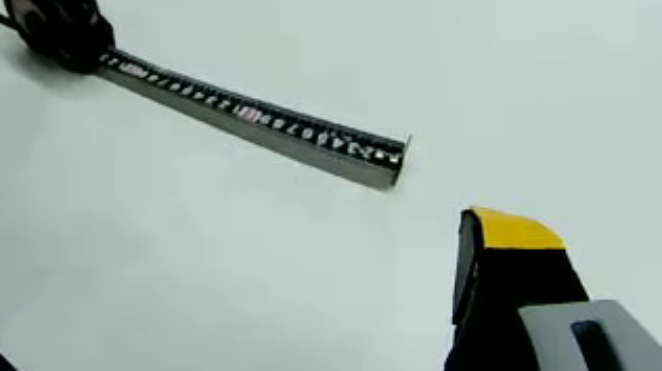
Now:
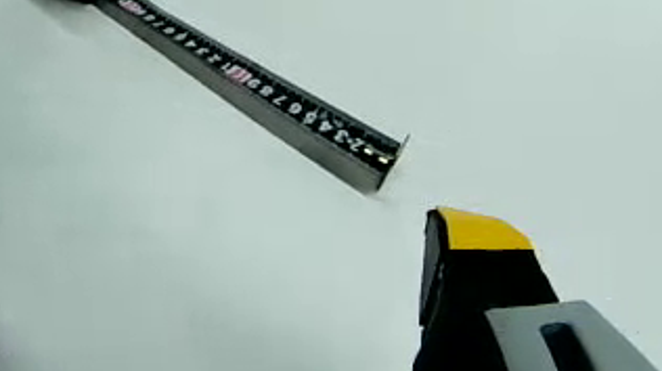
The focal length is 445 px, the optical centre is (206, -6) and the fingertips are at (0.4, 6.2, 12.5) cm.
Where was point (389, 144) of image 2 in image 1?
[395, 146]
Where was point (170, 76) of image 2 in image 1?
[180, 125]
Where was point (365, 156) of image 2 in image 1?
[377, 160]
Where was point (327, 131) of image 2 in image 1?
[340, 146]
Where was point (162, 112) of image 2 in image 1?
[174, 158]
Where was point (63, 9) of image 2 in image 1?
[63, 81]
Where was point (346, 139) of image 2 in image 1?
[358, 150]
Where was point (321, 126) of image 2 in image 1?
[334, 144]
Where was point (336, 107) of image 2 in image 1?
[342, 125]
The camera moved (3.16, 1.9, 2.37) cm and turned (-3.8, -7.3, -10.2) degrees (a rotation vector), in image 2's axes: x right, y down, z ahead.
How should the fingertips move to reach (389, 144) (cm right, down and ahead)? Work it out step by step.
Same point in image 1: (395, 146)
Lens distortion: large, but it mostly cancels out here
With the camera's turn undone = (395, 146) rotated by (3.8, 7.3, 10.2) degrees = (431, 159)
Parallax in x = 431 - 389 = 42 px
Pixels from centre = 431 - 206 = 225 px
Depth = (focal length * move right - pixels from centre * move ahead) / parallax = (445 * 3.16 - 225 * 2.37) / 42 = (1406.2 - 533.25) / 42 = 872.95 / 42 = 20.8 cm
Right of the camera ~ 9.5 cm
Down from the camera ~ 7.9 cm
Offset = (right, down, depth) - fingertips = (9.5, 7.9, 20.8) - (0.4, 6.2, 12.5) = (9.1, 1.7, 8.3) cm
If I closed now, would that point be between the fingertips? no
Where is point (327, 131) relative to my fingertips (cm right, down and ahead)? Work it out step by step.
Same point in image 1: (340, 146)
Lens distortion: large, but it mostly cancels out here
With the camera's turn undone = (340, 146) rotated by (3.8, 7.3, 10.2) degrees = (373, 146)
Parallax in x = 373 - 327 = 46 px
Pixels from centre = 373 - 206 = 167 px
Depth = (focal length * move right - pixels from centre * move ahead) / parallax = (445 * 3.16 - 167 * 2.37) / 46 = (1406.2 - 395.79) / 46 = 1010.41 / 46 = 22.0 cm
Right of the camera ~ 6.4 cm
Down from the camera ~ 7.2 cm
Offset = (right, down, depth) - fingertips = (6.4, 7.2, 22.0) - (0.4, 6.2, 12.5) = (6.0, 1.0, 9.5) cm
If I closed now, would that point be between the fingertips? no
